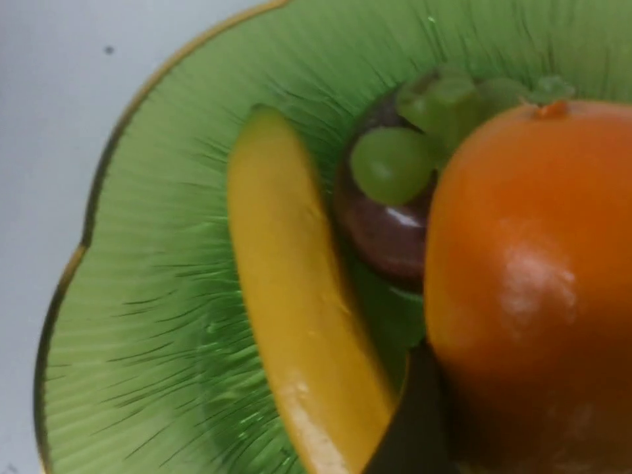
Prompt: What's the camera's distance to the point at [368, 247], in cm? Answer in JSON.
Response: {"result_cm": 16.5}

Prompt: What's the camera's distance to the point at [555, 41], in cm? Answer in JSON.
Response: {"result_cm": 17.0}

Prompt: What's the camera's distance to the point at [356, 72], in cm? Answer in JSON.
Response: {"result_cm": 18.7}

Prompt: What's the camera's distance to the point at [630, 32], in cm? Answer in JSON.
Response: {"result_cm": 16.4}

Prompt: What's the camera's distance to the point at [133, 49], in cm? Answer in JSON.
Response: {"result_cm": 23.6}

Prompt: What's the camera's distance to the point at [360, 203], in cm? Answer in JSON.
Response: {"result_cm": 16.1}

